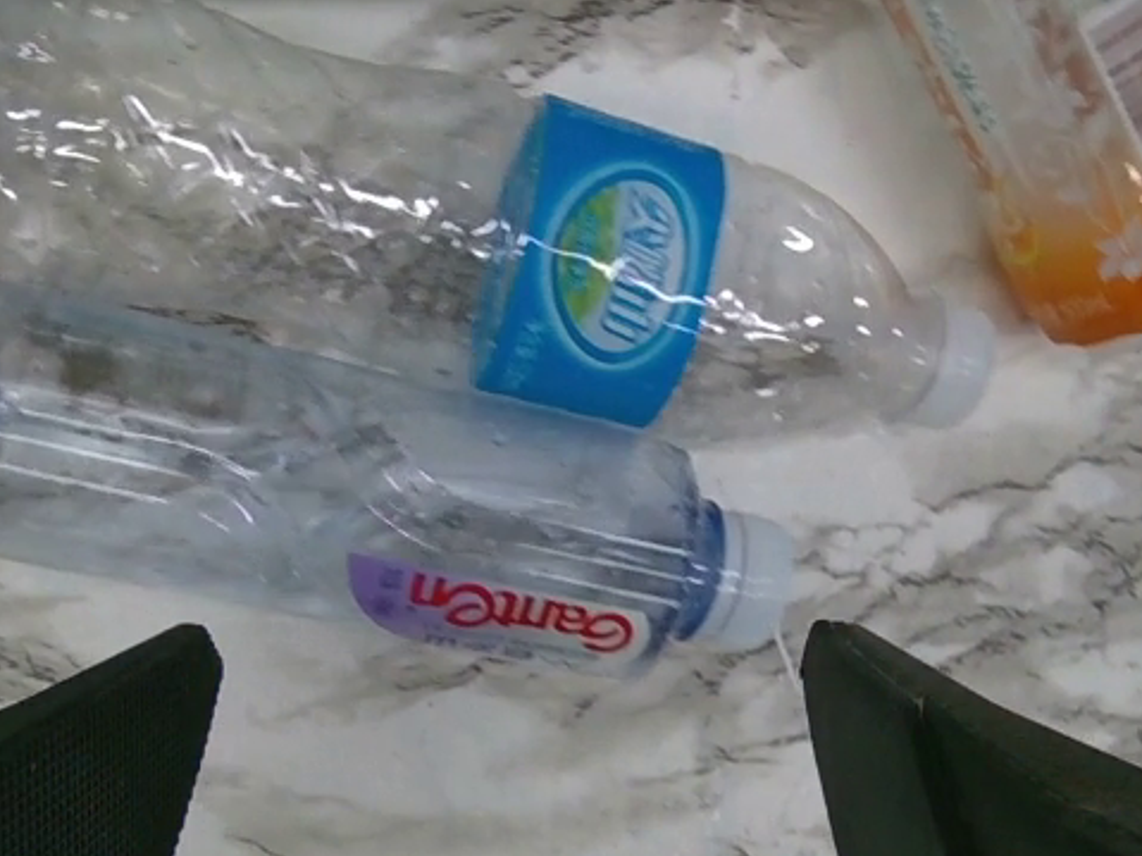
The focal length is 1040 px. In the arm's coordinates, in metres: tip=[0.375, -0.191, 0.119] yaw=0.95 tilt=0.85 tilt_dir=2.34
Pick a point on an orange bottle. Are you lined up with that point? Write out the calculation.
Orange bottle: at (1107, 110)
Going straight down, the gripper lands at: (458, 598)
Gap right in the image ≈ 0.144 m
Gap up in the image ≈ 0.106 m
Image right, in the arm's axes = (cos(yaw), sin(yaw)) = (cos(0.95), sin(0.95)) = (0.582, 0.813)
Image up, in the arm's axes = (-sin(yaw), cos(yaw)) = (-0.813, 0.582)
Move = gap right · image right + gap up · image up = 0.144 · (0.582, 0.813) + 0.106 · (-0.813, 0.582) = (-0.002, 0.179) m
Target = tip + move = (0.375, -0.191) + (-0.002, 0.179) = (0.373, -0.012) m
Length of the move = √((-0.002)² + 0.179²) = 0.179 m
Lined up (within 0.02 m)? 0.179 ≥ 0.02, so no
